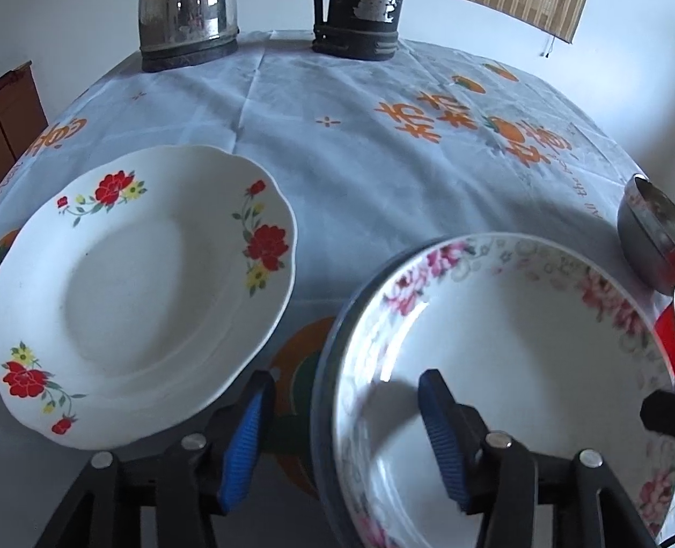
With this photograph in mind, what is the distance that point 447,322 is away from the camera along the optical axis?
13.8cm

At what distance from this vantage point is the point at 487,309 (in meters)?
0.143

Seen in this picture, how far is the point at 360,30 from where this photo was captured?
14.69 inches

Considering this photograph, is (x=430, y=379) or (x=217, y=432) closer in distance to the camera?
(x=217, y=432)

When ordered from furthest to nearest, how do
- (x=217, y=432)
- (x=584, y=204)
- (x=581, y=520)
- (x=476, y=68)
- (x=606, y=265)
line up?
(x=476, y=68)
(x=584, y=204)
(x=606, y=265)
(x=217, y=432)
(x=581, y=520)

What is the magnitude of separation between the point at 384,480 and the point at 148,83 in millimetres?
476

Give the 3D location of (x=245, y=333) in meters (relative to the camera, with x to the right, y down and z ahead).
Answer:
(-0.034, 0.022, 0.117)

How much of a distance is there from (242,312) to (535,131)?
1.371 ft

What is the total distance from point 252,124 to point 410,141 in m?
0.135

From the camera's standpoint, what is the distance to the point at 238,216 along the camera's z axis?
16.3cm

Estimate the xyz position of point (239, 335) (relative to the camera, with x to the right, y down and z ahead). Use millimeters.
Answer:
(-37, 23, 119)

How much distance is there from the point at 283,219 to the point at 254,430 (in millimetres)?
92

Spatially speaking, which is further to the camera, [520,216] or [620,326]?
[520,216]

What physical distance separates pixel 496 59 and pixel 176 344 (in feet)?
6.903

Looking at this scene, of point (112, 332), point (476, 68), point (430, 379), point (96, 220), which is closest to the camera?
point (430, 379)

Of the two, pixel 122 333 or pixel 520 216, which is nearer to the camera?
pixel 122 333

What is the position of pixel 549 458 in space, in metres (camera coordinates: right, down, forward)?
(0.057, 0.048, 0.064)

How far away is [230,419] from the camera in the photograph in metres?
0.083

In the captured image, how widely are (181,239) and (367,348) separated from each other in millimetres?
122

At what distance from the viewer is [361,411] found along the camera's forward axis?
0.105m

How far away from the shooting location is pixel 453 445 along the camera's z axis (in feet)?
0.249

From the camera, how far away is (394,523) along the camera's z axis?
0.086 meters

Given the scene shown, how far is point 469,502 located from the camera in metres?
0.057
